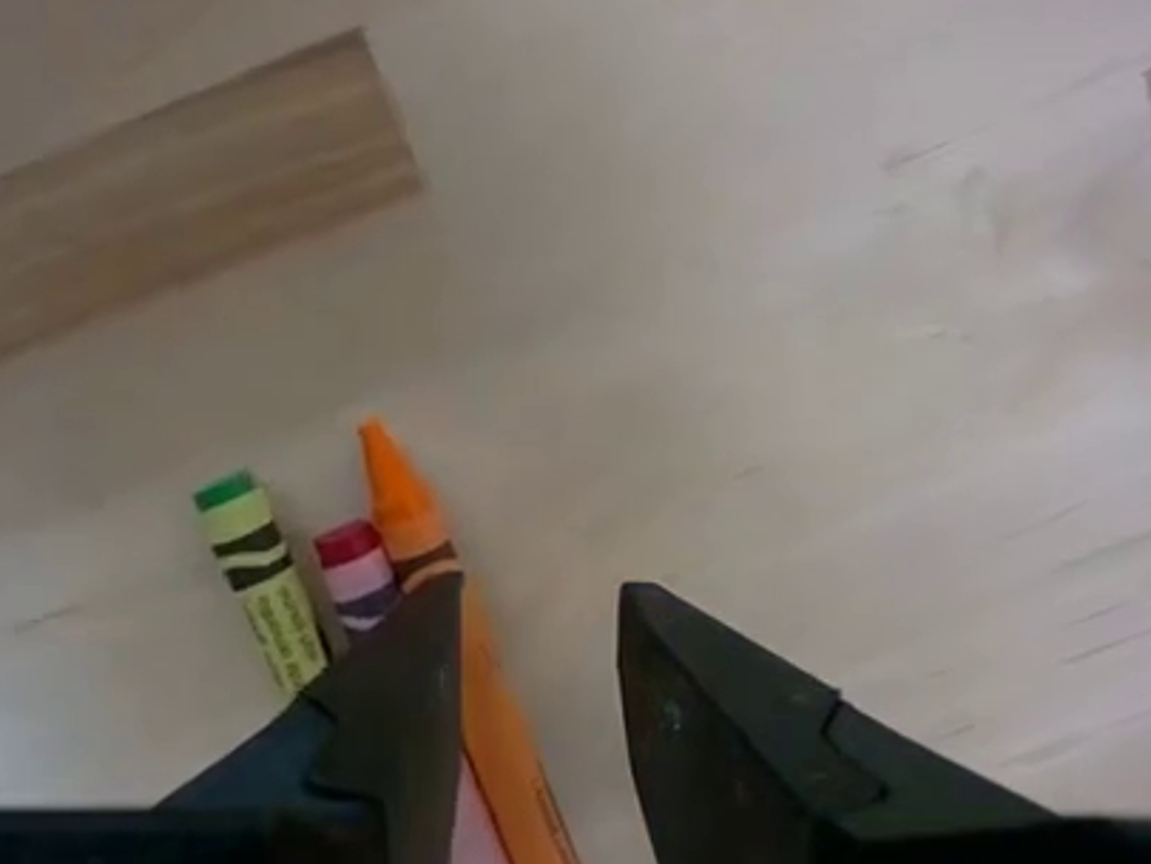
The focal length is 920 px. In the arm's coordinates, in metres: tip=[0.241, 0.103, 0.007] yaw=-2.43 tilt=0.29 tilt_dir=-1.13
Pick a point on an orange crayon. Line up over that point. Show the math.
Orange crayon: pixel (416, 541)
Going straight down, the gripper lands at: (525, 592)
Error right in the picture: about -0.015 m
Error up in the picture: about 0.008 m
Picture right, in the arm's axes = (cos(yaw), sin(yaw)) = (cos(-2.43), sin(-2.43)) = (-0.757, -0.653)
Picture up, in the arm's axes = (-sin(yaw), cos(yaw)) = (0.653, -0.757)
Move = error right * picture right + error up * picture up = -0.015 * (-0.757, -0.653) + 0.008 * (0.653, -0.757) = (0.017, 0.004) m
Target = tip + move = (0.241, 0.103) + (0.017, 0.004) = (0.258, 0.107) m
Length of the move = sqrt(0.017^2 + 0.004^2) = 0.017 m
Lined up to begin with (within 0.02 m)? 0.017 < 0.02, so yes
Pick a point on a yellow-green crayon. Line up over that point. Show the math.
Yellow-green crayon: pixel (254, 552)
Going straight down, the gripper lands at: (525, 592)
Error right in the picture: about -0.036 m
Error up in the picture: about 0.007 m
Picture right, in the arm's axes = (cos(yaw), sin(yaw)) = (cos(-2.43), sin(-2.43)) = (-0.757, -0.653)
Picture up, in the arm's axes = (-sin(yaw), cos(yaw)) = (0.653, -0.757)
Move = error right * picture right + error up * picture up = -0.036 * (-0.757, -0.653) + 0.007 * (0.653, -0.757) = (0.032, 0.018) m
Target = tip + move = (0.241, 0.103) + (0.032, 0.018) = (0.273, 0.121) m
Length of the move = sqrt(0.032^2 + 0.018^2) = 0.037 m
Lined up to begin with (within 0.02 m)? 0.037 >= 0.02, so no
